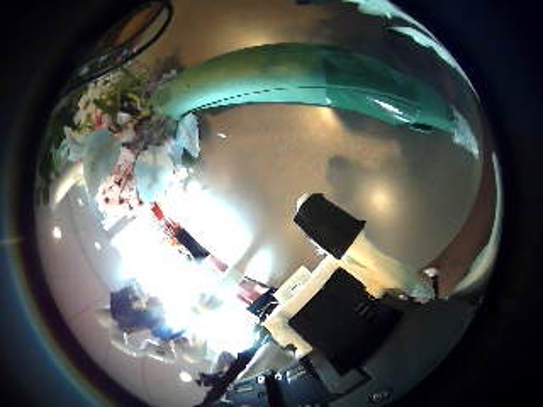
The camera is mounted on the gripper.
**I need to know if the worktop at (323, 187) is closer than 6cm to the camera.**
No.

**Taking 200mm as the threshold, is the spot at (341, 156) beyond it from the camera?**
No.

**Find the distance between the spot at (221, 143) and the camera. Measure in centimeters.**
Around 13.4cm.

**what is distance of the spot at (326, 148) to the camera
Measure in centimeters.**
Around 8.6cm.

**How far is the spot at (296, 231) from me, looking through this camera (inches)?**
Around 6.1in.

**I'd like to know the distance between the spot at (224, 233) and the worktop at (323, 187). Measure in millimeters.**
Around 245mm.

